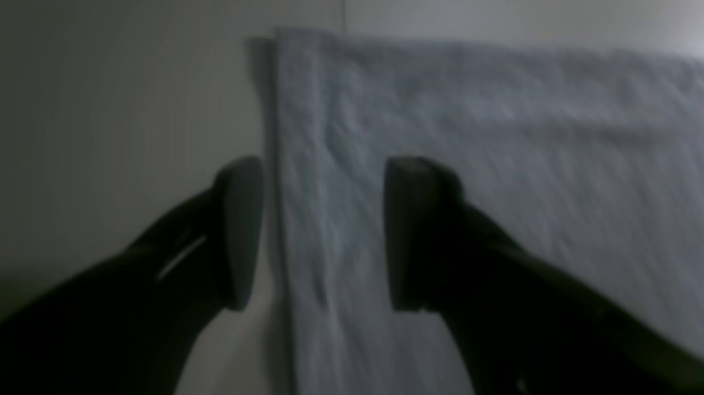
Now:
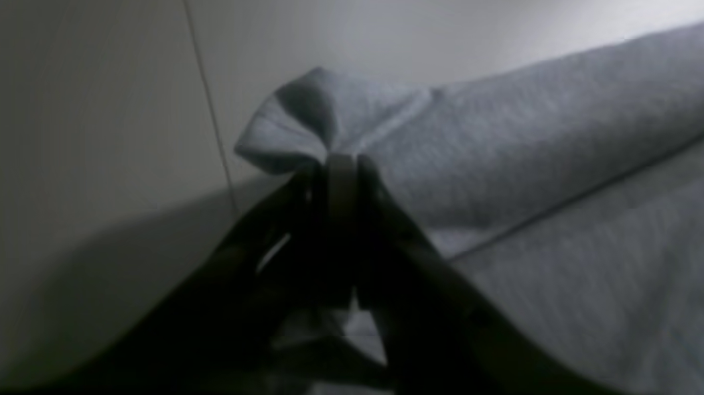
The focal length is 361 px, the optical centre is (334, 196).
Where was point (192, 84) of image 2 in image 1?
[335, 17]
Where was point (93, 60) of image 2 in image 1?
out of view
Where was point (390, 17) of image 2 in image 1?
[499, 9]
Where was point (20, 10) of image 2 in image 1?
out of view
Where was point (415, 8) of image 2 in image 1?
[519, 8]
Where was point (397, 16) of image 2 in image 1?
[505, 10]
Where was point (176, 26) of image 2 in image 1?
out of view
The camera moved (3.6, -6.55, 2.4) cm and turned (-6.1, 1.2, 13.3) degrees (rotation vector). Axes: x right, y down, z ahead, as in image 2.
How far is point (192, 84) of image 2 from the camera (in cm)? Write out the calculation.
Match in image 1: (335, 17)
Lens distortion: small
With the camera's turn undone = (335, 17) rotated by (6.1, -1.2, -13.3) degrees = (279, -28)
Shift in y = -28 - 84 = -112 px
Pixels from centre = -28 - 196 = -224 px
Depth = (focal length · move down - pixels from centre · move ahead) / shift = (361 · (-6.55) - (-224) · 2.4) / (-112) = (-2364.55 - (-537.6)) / (-112) = -1826.95 / (-112) = 16.3 cm
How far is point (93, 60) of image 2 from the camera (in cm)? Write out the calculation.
Match in image 1: out of view, so can't triangulate
Depth ≈ 15.9 cm
